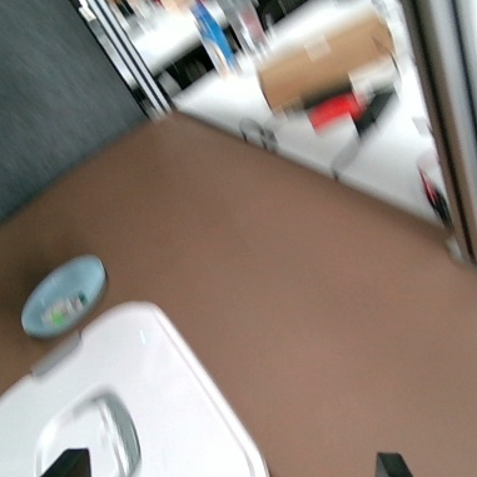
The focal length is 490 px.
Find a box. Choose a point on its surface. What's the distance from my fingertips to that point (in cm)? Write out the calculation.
Where the fingertips would meet: at (237, 463), depth ≈ 16.4 cm
Box: at (314, 68), depth ≈ 107.0 cm
Ahead = object depth − fingertip depth = 107.0 − 16.4 = 90.6 cm
Right of the fingertips ≈ 11.1 cm
Down from the fingertips ≈ -54.4 cm
Total distance = √(ahead² + right² + down²) = √(90.6² + 11.1² + (-54.4)²) = 106.3 cm
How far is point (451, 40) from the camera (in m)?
0.384
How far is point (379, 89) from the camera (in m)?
0.953
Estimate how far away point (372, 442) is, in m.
0.478
